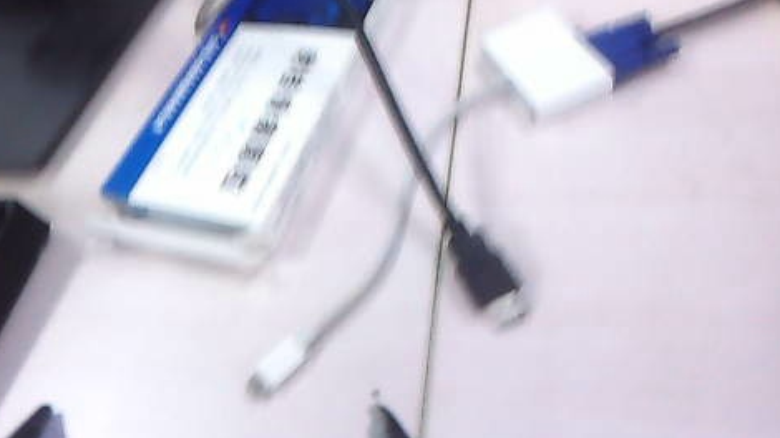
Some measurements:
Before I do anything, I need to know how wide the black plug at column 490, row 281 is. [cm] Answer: Around 1.9 centimeters.
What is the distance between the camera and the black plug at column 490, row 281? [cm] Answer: Around 30.2 centimeters.
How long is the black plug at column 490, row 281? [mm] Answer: Around 41 millimeters.
